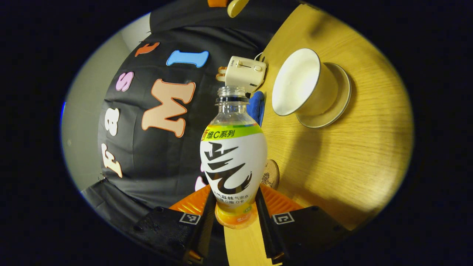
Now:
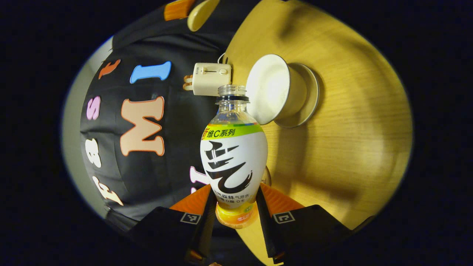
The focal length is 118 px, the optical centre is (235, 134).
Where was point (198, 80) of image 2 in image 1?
[232, 72]
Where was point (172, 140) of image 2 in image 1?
[194, 125]
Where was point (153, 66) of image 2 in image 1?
[191, 53]
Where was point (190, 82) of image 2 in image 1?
[223, 73]
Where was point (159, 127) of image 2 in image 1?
[185, 110]
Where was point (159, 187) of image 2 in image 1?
[166, 168]
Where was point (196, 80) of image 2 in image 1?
[229, 72]
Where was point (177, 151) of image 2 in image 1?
[195, 136]
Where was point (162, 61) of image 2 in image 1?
[200, 50]
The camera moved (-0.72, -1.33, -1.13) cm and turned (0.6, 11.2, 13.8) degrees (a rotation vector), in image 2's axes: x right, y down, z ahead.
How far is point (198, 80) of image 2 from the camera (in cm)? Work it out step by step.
Match in image 1: (232, 72)
Lens distortion: too large to triangulate
Depth ≈ 38.1 cm
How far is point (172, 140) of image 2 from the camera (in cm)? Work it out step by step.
Match in image 1: (194, 125)
Lens distortion: too large to triangulate
Depth ≈ 60.9 cm
